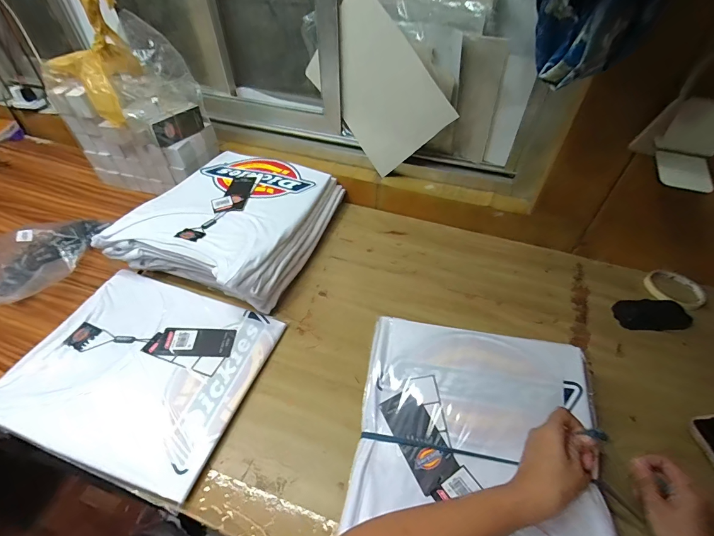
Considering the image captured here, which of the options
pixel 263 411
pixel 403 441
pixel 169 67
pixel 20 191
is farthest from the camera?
pixel 20 191

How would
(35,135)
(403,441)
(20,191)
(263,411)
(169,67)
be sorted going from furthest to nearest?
(35,135)
(20,191)
(169,67)
(263,411)
(403,441)

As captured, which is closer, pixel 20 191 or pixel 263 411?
pixel 263 411

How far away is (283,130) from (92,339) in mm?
570

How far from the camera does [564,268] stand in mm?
661

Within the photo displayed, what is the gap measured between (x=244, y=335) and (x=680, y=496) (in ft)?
1.77

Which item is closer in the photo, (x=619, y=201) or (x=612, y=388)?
(x=612, y=388)

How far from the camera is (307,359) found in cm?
52.9

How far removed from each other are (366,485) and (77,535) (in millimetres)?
1242

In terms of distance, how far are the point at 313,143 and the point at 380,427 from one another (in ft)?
2.05

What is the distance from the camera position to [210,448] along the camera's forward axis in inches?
16.99

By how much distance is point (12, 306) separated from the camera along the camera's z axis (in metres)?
0.60

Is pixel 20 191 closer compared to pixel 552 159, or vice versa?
pixel 552 159

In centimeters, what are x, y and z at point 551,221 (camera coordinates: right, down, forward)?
(38.0, -9.0, 68.6)

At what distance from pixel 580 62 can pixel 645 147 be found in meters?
0.22

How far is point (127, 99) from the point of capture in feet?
2.15

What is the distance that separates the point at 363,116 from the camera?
2.346 ft

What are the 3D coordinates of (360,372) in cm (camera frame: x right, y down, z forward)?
(0.5, 15.3, 51.4)

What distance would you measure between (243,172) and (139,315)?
0.34 m

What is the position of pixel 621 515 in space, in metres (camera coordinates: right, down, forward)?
(0.302, 0.283, 0.402)

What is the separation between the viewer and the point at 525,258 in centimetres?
67.1

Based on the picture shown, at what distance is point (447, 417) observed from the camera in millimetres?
420

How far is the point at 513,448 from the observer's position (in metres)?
0.39
